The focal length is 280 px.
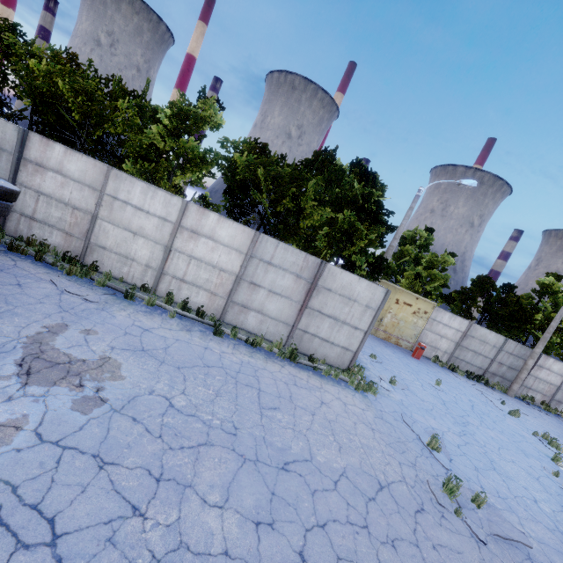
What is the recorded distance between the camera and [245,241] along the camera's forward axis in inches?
408

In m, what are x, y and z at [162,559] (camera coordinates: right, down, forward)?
(-1.42, 3.33, 3.36)

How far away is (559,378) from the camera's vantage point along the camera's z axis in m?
21.4

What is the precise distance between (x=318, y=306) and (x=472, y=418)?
9049 mm

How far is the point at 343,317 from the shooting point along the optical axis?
1103 cm

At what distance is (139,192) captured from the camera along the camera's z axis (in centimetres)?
988

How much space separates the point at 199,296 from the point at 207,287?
18.3 inches

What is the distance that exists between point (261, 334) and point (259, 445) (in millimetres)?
4700

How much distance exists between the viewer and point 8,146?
9.44 metres

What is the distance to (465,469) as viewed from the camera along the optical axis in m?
8.27

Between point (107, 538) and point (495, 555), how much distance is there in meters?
7.17

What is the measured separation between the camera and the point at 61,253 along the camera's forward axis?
33.7 feet

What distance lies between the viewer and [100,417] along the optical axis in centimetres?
481

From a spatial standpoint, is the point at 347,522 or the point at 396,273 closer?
the point at 347,522

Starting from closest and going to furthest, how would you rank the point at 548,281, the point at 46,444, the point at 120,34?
1. the point at 46,444
2. the point at 548,281
3. the point at 120,34

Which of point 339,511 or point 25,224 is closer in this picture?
point 339,511

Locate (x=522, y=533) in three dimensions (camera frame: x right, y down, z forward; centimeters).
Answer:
(538, 564, 630)

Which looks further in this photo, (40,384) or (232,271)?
(232,271)

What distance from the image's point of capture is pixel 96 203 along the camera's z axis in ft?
32.7

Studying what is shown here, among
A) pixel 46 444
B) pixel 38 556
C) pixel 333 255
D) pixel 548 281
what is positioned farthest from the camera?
pixel 548 281

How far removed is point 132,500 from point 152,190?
900cm

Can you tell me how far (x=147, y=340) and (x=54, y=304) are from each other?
2526mm

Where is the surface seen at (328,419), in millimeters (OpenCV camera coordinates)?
(1288, 3767, 7703)
